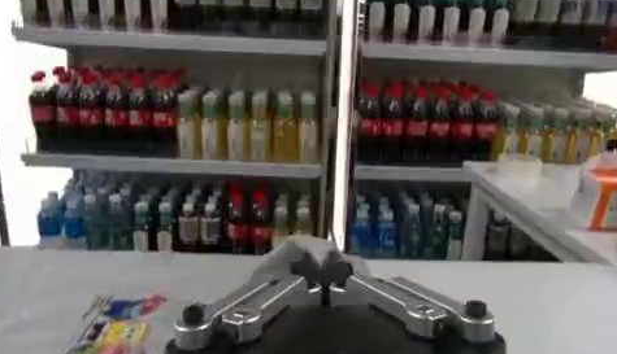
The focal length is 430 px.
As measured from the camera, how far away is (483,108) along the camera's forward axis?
4.205 ft

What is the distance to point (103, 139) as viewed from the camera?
1.285 metres

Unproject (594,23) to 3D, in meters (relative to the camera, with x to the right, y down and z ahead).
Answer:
(0.841, -0.450, 1.249)

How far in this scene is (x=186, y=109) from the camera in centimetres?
126.2

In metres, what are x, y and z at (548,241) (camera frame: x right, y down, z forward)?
(0.441, 0.119, 0.782)

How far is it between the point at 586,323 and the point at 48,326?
21.32 inches

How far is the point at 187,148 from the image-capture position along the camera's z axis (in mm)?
1281

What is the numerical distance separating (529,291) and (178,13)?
1147 mm

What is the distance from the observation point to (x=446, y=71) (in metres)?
1.568

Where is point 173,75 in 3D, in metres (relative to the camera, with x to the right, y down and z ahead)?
(-0.431, -0.322, 1.370)

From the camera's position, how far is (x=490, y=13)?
4.091 feet

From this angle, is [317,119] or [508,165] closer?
[508,165]

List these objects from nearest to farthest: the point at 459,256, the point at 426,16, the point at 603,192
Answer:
the point at 603,192 → the point at 426,16 → the point at 459,256

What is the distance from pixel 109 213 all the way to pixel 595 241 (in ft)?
4.076

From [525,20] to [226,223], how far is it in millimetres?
1076

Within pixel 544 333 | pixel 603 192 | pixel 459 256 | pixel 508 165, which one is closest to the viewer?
pixel 544 333

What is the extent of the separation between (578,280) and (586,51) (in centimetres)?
103.8

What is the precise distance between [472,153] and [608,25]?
1.771 ft

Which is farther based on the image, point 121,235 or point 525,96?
point 525,96

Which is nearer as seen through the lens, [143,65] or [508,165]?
[508,165]

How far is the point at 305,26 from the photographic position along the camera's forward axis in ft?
4.158

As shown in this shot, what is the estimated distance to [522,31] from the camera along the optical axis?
1276 millimetres

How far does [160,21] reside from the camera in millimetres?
1217
